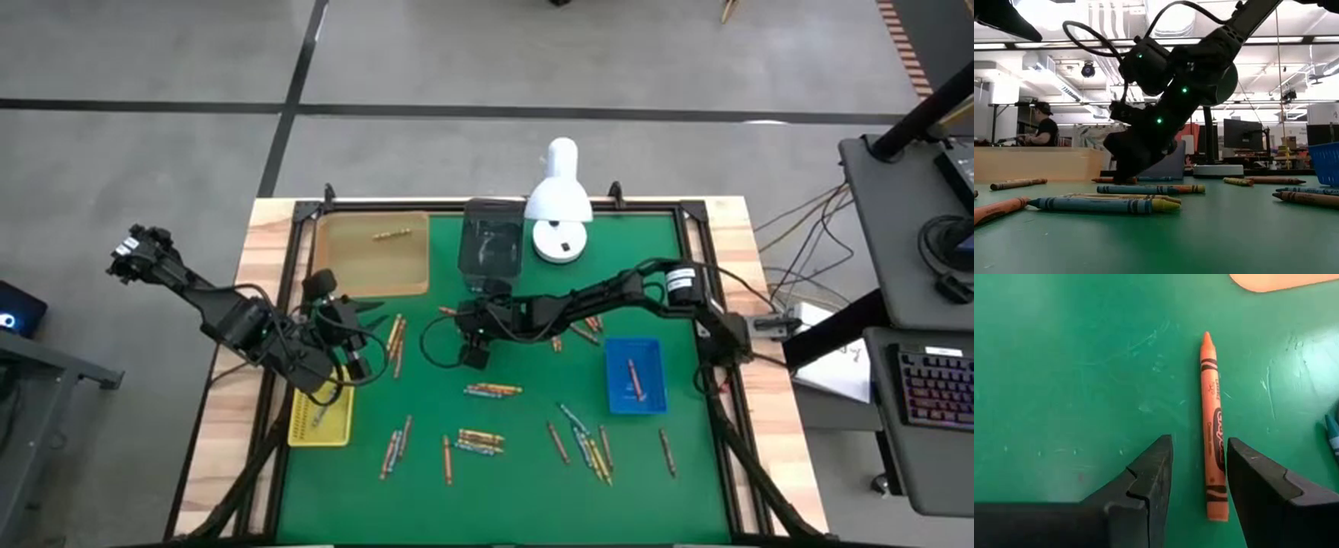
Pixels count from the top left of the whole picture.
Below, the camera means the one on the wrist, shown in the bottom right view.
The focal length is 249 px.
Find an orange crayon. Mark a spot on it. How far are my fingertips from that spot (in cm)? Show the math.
Where the fingertips would meet: pixel (1204, 450), depth ≈ 10.9 cm
Orange crayon: pixel (1213, 426), depth ≈ 10.4 cm
Forward = object depth − fingertip depth = 10.4 − 10.9 = -0.5 cm
Right of the fingertips ≈ 0.3 cm
Down from the fingertips ≈ -1.1 cm
Distance = √(forward² + right² + down²) = √((-0.5)² + 0.3² + (-1.1)²) = 1.2 cm
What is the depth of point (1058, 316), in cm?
11.4
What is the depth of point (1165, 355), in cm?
11.9
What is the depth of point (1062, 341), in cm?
11.0
